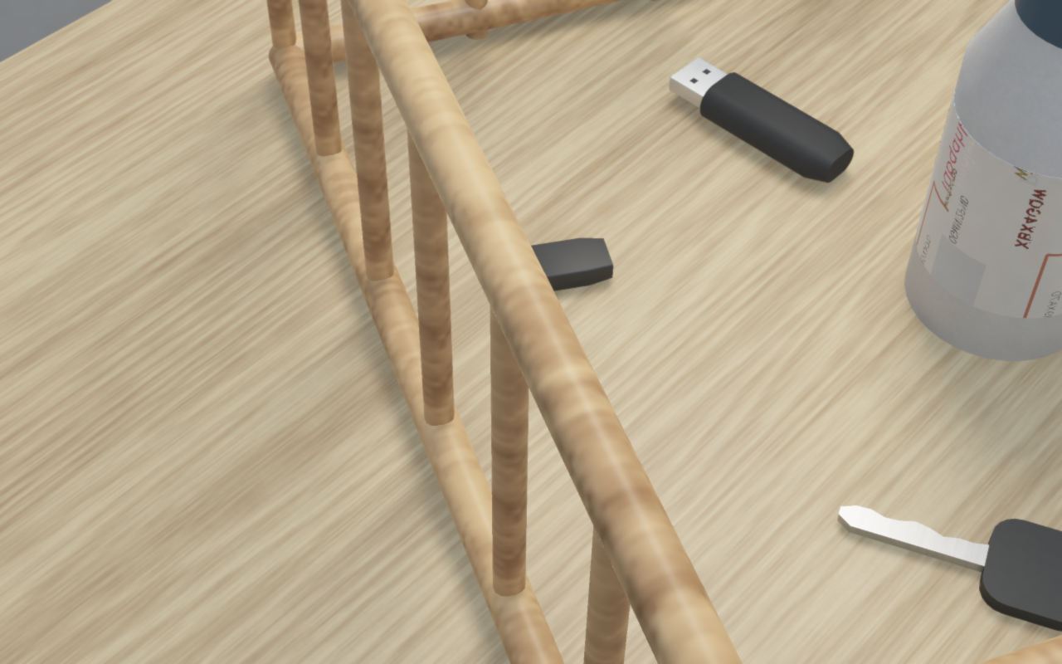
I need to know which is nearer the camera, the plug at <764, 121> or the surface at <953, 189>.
the surface at <953, 189>
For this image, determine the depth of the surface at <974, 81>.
33.4 cm
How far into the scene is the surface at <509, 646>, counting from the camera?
31.1 cm
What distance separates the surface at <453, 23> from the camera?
44.1 cm
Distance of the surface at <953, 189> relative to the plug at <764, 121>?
7.4 cm
